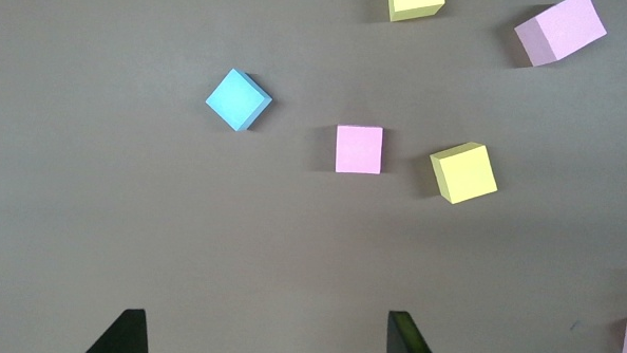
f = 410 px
Input: If a robot told to pick up whichever of the pink block at (358, 143) or the light blue block at (239, 100) is on the right grabbed the wrong one, which did it grab?
Output: The light blue block
Input: Sliding the light blue block at (239, 100) away from the pink block at (358, 143)? Push it left or right, as the camera sees it?
Output: Left
